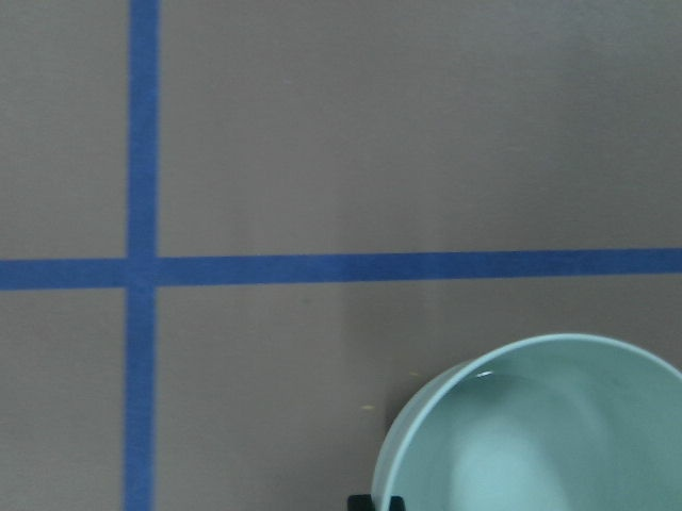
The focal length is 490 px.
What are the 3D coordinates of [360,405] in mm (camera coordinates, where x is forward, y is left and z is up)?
(186, -7, -56)

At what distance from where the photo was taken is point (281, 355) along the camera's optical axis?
0.601 feet

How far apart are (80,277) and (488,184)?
15.6cm

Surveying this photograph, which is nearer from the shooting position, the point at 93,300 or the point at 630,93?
the point at 93,300

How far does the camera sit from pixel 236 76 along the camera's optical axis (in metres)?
0.185

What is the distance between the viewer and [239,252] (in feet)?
0.599

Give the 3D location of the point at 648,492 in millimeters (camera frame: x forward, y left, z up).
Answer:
(185, -116, -89)

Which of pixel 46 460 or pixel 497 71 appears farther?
pixel 497 71

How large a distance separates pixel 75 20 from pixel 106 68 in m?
0.021

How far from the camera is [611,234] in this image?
7.84 inches

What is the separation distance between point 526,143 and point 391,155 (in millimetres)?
55

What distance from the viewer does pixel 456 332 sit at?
7.54 inches

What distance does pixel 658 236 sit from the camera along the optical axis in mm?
201

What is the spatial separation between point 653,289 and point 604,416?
56 millimetres

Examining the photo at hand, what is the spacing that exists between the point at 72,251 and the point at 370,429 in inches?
4.98

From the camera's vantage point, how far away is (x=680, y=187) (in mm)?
203

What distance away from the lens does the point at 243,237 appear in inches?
7.20

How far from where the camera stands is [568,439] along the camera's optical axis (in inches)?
7.78

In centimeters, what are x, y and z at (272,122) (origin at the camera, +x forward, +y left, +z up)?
(18.6, 2.6, 5.1)

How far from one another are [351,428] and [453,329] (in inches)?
2.13
